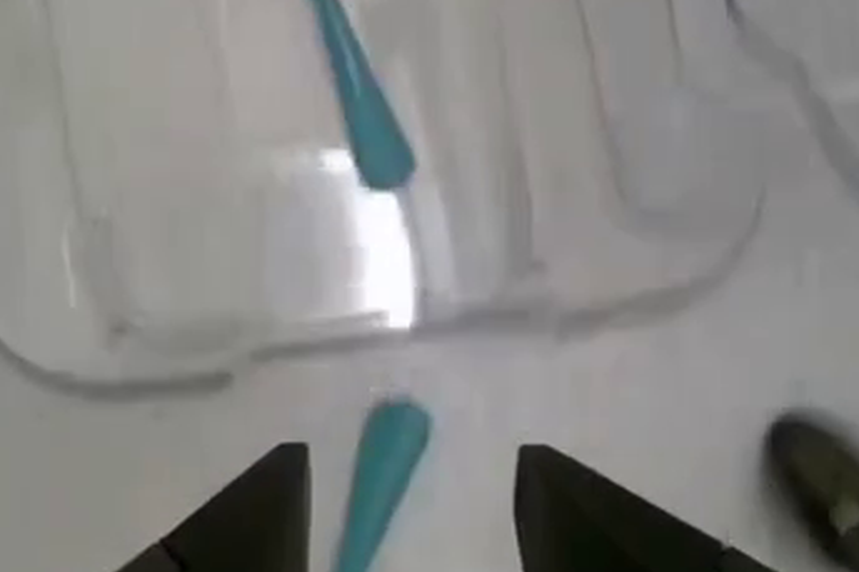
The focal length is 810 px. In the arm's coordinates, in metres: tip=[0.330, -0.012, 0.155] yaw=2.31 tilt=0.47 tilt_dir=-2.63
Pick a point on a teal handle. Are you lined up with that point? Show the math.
Teal handle: pixel (368, 488)
Going straight down, the gripper lands at: (315, 446)
Offset right in the image ≈ 0.018 m
Offset up in the image ≈ -0.014 m
Image right, in the arm's axes = (cos(yaw), sin(yaw)) = (cos(2.31), sin(2.31)) = (-0.674, 0.739)
Image up, in the arm's axes = (-sin(yaw), cos(yaw)) = (-0.739, -0.674)
Move = offset right × image right + offset up × image up = 0.018 × (-0.674, 0.739) + (-0.014) × (-0.739, -0.674) = (-0.002, 0.023) m
Target = tip + move = (0.330, -0.012) + (-0.002, 0.023) = (0.328, 0.011) m
Length of the move = √((-0.002)² + 0.023²) = 0.023 m
Lined up (within 0.02 m)? 0.023 ≥ 0.02, so no
